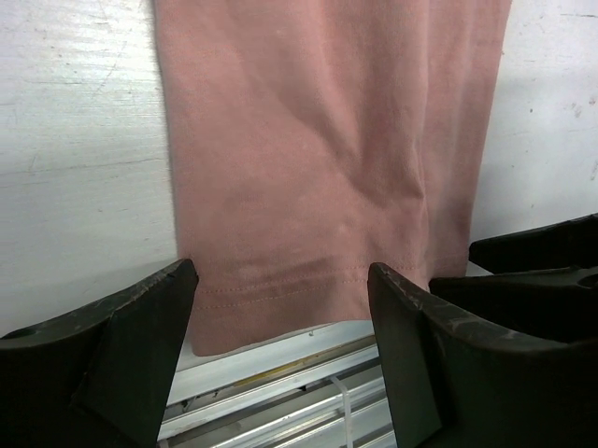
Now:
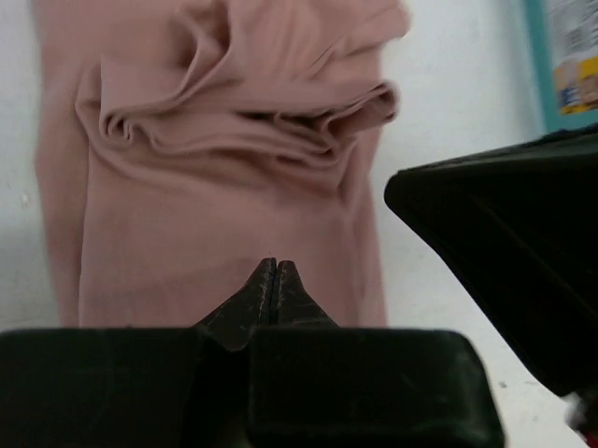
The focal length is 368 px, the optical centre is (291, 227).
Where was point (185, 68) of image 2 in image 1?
out of view
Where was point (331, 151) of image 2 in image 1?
out of view
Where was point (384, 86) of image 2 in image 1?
out of view
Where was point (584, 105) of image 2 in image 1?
out of view
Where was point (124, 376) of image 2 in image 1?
on the gripper
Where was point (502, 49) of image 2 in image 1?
out of view
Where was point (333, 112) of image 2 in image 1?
out of view
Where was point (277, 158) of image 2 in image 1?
out of view
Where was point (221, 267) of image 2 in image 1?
out of view
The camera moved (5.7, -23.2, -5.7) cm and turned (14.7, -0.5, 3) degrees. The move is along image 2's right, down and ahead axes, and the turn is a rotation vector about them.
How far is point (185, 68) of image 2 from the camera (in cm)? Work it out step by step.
Same point in image 1: out of view, so can't triangulate
Depth ≈ 20.3 cm
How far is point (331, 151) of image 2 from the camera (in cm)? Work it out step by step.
Same point in image 1: out of view, so can't triangulate
Depth ≈ 23.2 cm
